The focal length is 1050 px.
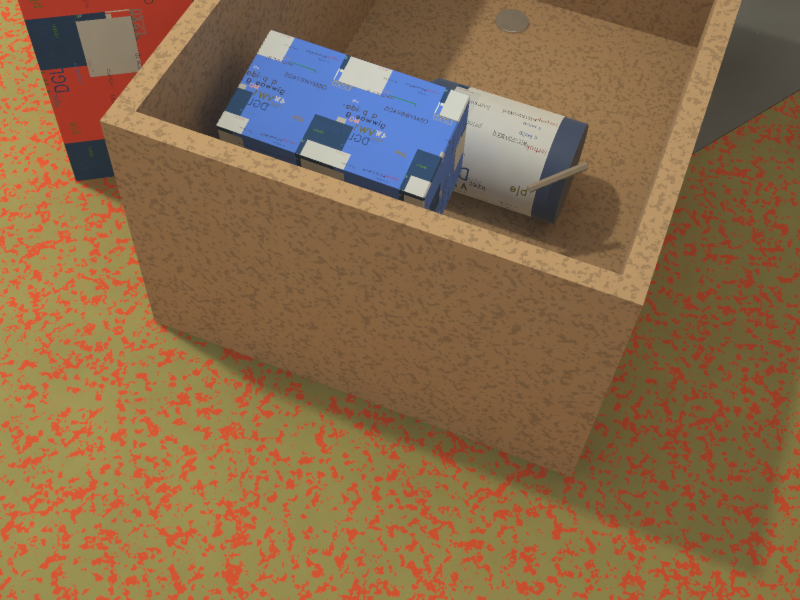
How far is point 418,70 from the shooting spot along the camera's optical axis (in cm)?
75.3

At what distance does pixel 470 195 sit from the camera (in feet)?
2.188

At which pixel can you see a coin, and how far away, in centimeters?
[511,21], 78.4 centimeters

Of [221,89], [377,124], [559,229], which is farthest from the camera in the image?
[559,229]

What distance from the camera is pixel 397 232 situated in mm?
468

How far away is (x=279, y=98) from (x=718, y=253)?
30.7cm

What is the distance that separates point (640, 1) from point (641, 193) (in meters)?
0.163

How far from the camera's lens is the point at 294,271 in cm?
52.5

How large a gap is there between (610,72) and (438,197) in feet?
0.849

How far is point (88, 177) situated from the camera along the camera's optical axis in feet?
2.253

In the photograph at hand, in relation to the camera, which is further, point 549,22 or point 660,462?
point 549,22

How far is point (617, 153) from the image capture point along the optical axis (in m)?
0.716

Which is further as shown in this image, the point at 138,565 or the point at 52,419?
the point at 52,419

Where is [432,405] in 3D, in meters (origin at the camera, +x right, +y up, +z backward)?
(0.018, -0.058, -0.579)

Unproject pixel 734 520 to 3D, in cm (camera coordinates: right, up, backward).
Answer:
(18.2, -12.0, -57.4)

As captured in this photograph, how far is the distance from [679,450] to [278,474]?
22.6 cm

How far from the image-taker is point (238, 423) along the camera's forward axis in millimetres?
594

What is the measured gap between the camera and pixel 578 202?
69.0 centimetres
